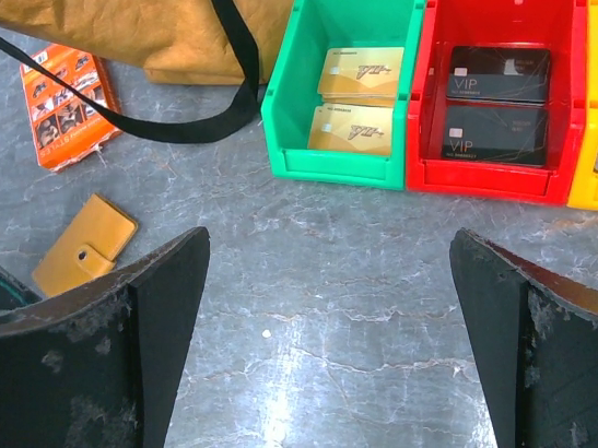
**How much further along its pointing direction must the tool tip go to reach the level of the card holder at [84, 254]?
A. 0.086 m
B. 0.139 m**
B.

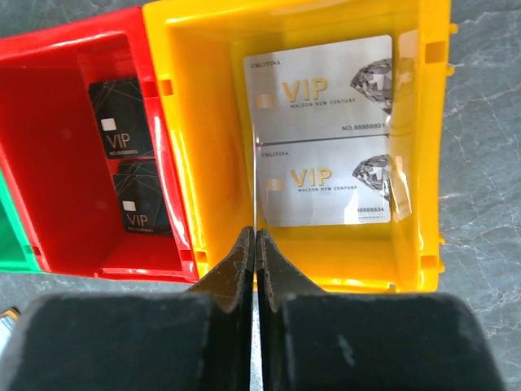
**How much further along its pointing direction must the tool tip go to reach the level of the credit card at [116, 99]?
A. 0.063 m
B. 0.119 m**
B.

